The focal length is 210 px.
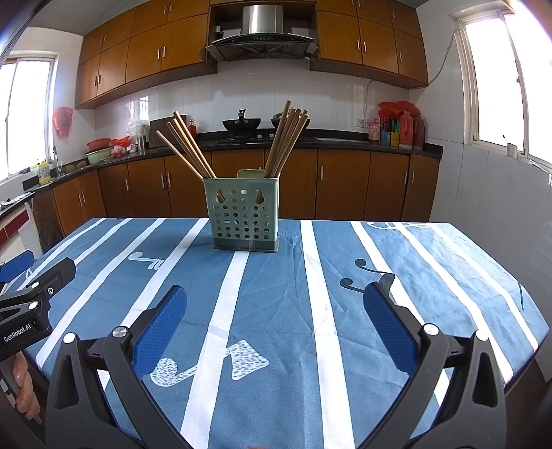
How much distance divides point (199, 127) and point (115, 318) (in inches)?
77.40

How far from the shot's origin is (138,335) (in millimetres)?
63

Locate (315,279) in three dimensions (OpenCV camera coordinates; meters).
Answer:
(0.062, 0.087, 0.326)

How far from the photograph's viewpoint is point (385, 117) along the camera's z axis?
1.658m

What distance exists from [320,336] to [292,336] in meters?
0.034

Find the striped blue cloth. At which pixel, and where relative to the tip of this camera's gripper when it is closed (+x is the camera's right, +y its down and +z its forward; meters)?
(276, 294), offset (-0.001, 0.063, 0.167)

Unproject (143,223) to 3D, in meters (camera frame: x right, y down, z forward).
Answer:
(-0.370, -0.002, 0.511)

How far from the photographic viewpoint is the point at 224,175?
1.455 meters

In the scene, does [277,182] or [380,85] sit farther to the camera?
[380,85]

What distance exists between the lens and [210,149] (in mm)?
1369

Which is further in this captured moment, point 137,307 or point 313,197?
point 313,197

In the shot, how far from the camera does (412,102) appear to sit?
1629mm

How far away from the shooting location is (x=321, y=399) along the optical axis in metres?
0.151

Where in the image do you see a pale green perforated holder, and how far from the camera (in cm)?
[241, 214], 37.1 cm

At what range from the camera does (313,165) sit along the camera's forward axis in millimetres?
1443

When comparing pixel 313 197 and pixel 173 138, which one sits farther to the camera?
pixel 173 138

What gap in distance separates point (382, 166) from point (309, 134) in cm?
76.3

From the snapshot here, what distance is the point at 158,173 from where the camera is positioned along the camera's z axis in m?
1.413

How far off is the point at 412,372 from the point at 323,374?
6.38 inches
